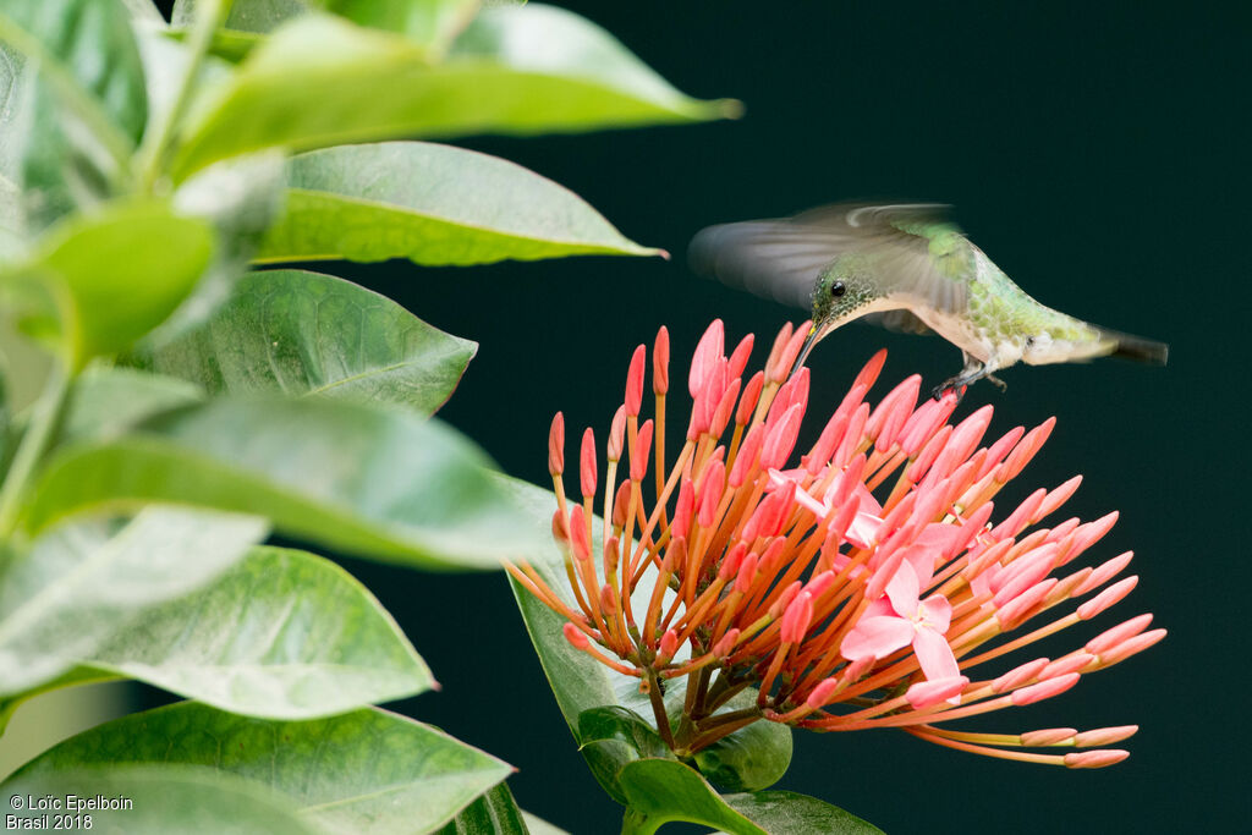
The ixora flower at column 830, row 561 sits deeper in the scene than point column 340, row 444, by 66mm.
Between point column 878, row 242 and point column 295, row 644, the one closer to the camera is point column 295, row 644.
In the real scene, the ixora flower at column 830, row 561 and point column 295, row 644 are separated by 79mm, point to point.
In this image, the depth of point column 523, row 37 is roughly 183mm.
